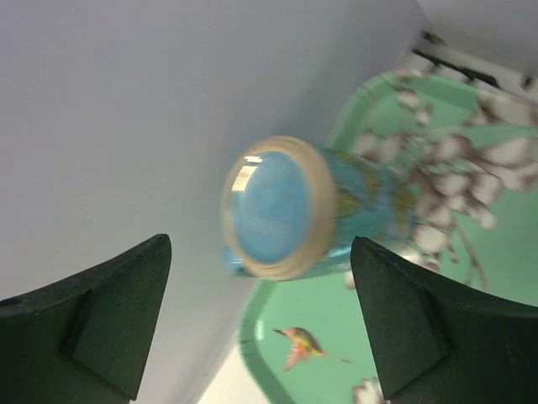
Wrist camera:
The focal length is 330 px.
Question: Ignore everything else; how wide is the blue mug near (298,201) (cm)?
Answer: 6.8 centimeters

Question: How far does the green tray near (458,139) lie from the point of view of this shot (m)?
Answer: 0.225 meters

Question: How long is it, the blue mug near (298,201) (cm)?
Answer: 13.7 centimeters

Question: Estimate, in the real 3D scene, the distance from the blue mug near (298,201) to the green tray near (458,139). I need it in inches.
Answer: 5.3 inches

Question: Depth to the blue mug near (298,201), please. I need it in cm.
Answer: 17.1 centimeters

